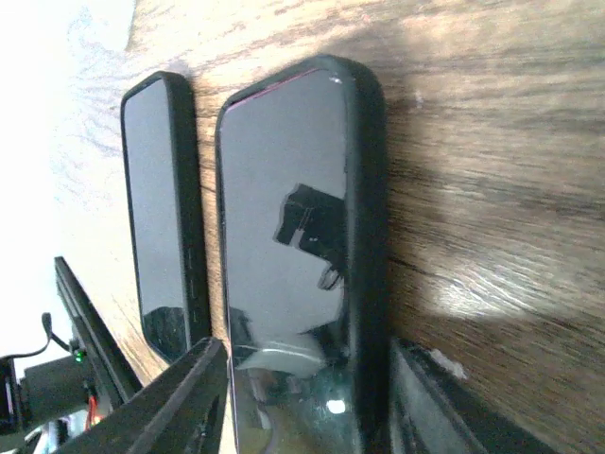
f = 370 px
Let me know the depth of the point at (181, 67). Answer: Depth: 17.8 cm.
Of the point at (582, 163) and the point at (54, 260), which is a longer way from the camera? Answer: I think the point at (54, 260).
Tell me how far it is between the point at (537, 330) and the point at (181, 67). Answer: Just about 17.8 cm.
Check: the point at (354, 122) nearer than 20 cm to camera? True or false? Answer: True
I'd like the distance from the camera to the point at (537, 330). Answer: It's 7.2 cm away.
